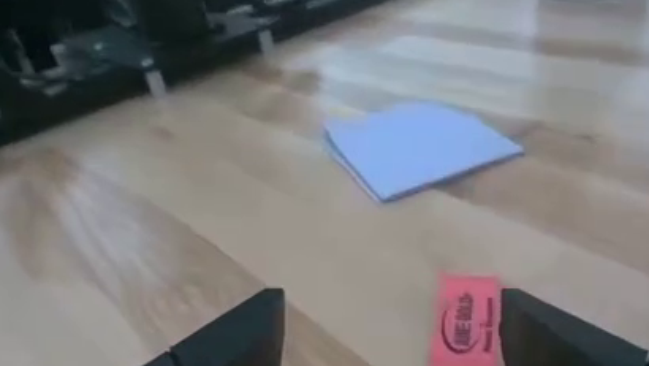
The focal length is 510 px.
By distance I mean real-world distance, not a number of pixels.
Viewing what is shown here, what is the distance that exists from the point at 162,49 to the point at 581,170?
0.337 meters

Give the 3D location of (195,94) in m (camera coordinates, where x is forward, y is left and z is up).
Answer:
(0.403, 0.099, 0.067)

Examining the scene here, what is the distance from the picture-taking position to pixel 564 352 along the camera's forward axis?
3.02 inches

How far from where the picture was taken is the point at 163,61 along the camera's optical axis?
1.350 ft

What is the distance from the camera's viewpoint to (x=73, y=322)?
0.633 ft

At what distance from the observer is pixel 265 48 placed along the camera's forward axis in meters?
0.463

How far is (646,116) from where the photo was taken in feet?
0.825

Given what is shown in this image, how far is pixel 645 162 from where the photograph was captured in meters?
0.217

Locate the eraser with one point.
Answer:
(464, 333)

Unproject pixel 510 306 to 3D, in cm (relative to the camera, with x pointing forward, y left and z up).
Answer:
(9.7, -3.6, -2.4)

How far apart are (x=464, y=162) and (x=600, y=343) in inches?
6.64

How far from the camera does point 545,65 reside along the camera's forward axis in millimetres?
331

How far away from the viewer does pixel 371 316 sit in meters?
0.168

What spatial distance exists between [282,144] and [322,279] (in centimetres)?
12.3

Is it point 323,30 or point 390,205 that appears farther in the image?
point 323,30

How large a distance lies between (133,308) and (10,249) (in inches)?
3.81

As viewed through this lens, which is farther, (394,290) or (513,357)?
(394,290)
